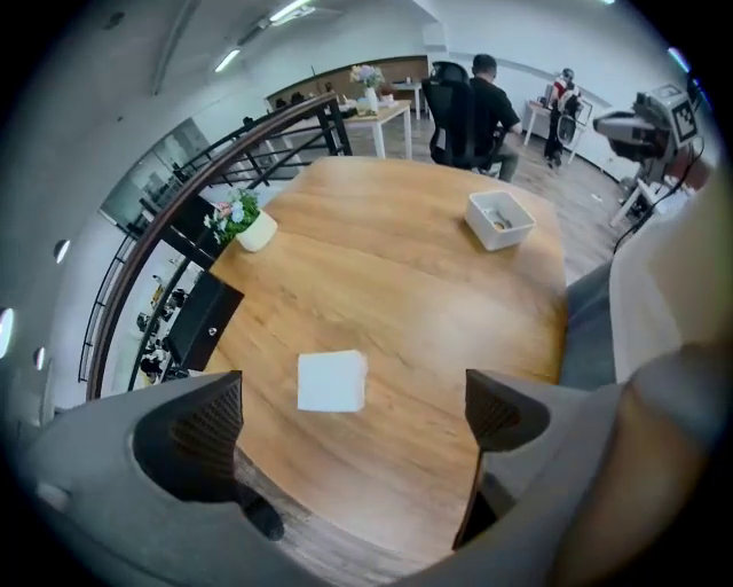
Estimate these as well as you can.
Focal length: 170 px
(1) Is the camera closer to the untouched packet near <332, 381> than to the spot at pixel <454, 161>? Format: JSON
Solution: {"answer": true}
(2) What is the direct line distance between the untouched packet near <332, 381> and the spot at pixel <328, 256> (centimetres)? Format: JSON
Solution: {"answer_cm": 28.3}
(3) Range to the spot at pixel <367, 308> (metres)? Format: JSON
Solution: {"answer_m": 0.339}
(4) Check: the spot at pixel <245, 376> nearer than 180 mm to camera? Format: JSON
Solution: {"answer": false}
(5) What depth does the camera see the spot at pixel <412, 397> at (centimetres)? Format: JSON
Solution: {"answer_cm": 25.6}
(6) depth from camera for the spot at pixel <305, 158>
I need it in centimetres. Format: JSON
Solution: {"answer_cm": 164.5}
